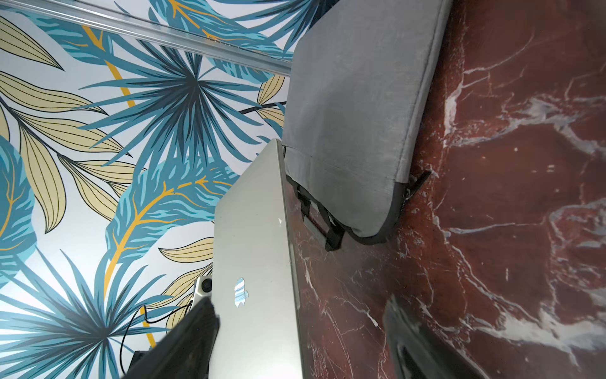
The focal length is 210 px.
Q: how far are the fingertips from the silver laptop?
Around 15.2 cm.
